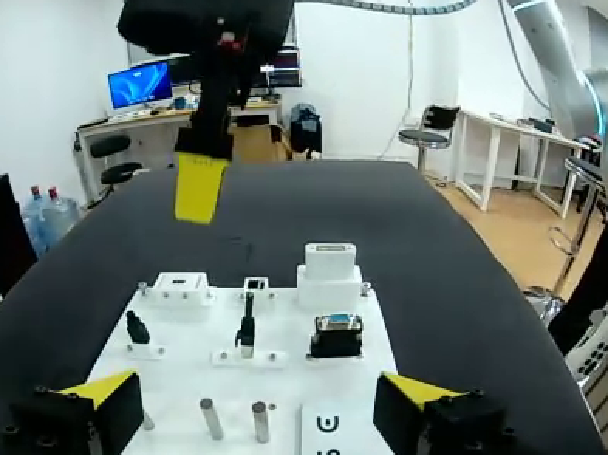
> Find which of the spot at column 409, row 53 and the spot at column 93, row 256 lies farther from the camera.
the spot at column 409, row 53
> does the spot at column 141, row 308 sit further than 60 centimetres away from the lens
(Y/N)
N
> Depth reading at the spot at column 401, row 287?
34.2 centimetres
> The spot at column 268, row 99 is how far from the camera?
239.7 centimetres
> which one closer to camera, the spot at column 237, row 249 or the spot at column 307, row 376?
the spot at column 307, row 376
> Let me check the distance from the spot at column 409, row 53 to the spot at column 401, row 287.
292.9 centimetres
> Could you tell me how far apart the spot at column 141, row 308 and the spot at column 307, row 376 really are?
18.2 centimetres
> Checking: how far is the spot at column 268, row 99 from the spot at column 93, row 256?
225.3 centimetres
